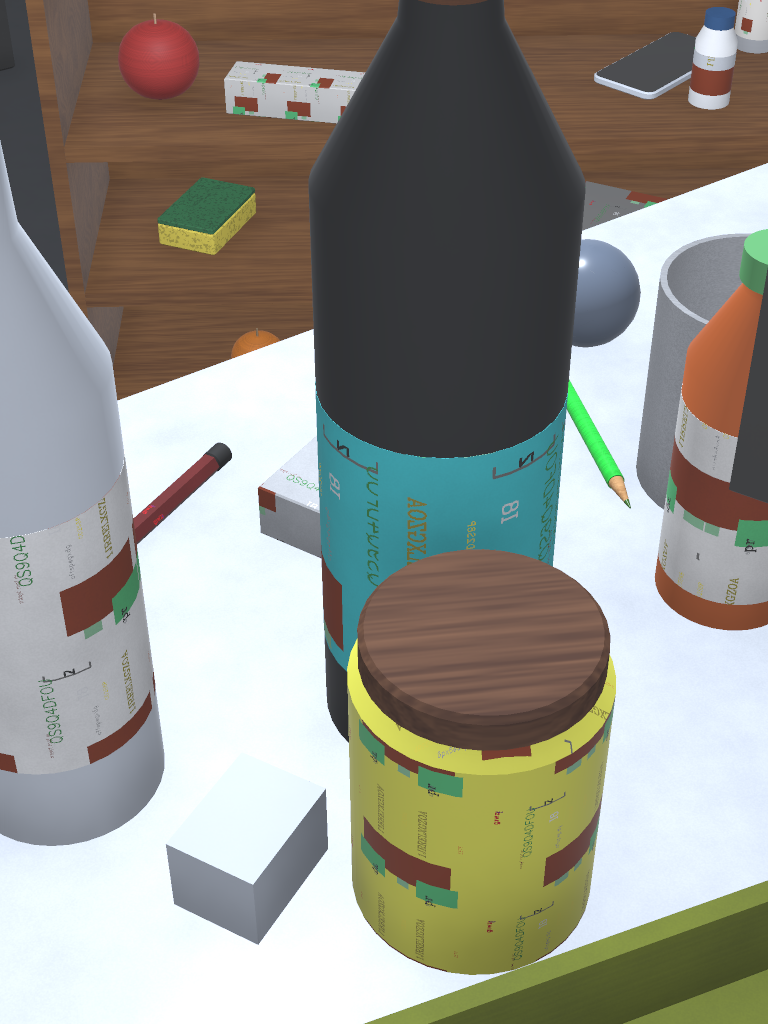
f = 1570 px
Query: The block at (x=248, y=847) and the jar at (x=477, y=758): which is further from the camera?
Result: block
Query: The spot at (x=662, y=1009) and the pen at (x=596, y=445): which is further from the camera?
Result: pen at (x=596, y=445)
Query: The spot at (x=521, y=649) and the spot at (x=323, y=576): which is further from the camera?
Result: spot at (x=323, y=576)
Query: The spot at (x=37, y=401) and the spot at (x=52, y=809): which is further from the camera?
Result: spot at (x=52, y=809)
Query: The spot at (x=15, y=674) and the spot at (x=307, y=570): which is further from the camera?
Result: spot at (x=307, y=570)
